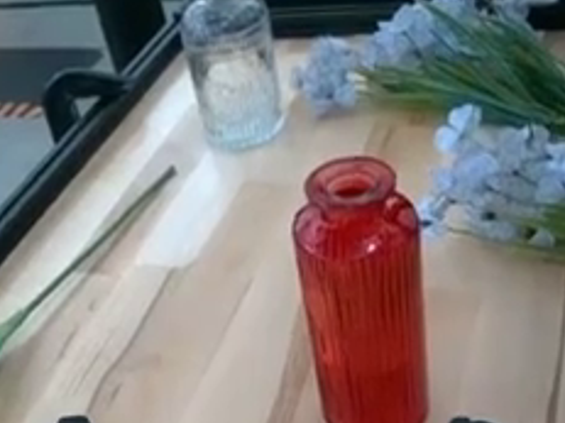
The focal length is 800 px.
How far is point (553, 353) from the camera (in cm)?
39.0
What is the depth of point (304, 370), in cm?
41.6
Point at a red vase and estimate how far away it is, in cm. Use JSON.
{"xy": [358, 228], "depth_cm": 30.3}
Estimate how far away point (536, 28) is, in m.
0.633
